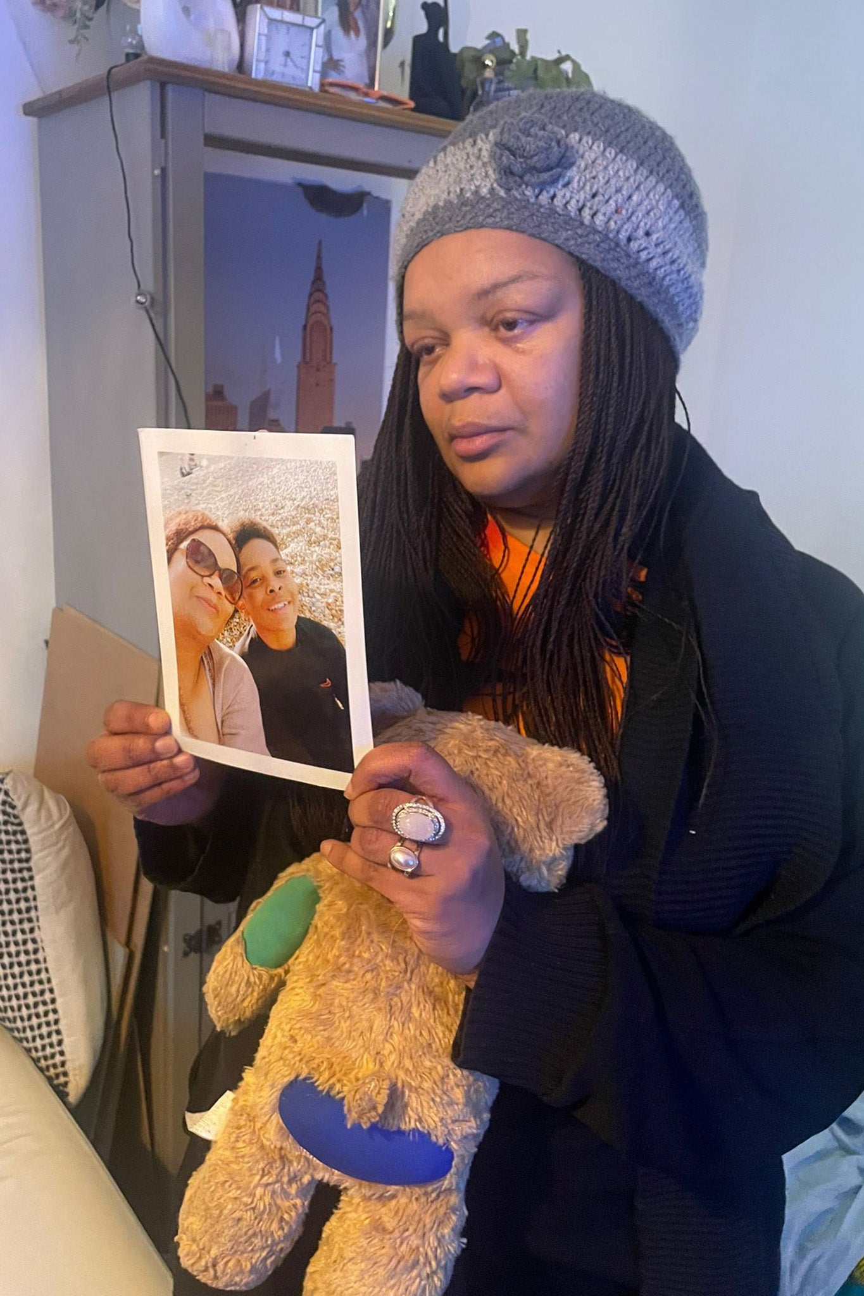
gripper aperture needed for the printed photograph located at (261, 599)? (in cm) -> ~11.5 cm
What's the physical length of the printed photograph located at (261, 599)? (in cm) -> ~19.6 cm
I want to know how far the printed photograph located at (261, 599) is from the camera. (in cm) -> ~65.2 cm
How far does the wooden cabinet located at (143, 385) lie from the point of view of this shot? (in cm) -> ~98.6 cm
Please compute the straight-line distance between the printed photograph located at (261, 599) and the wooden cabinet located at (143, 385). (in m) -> ~0.414 m
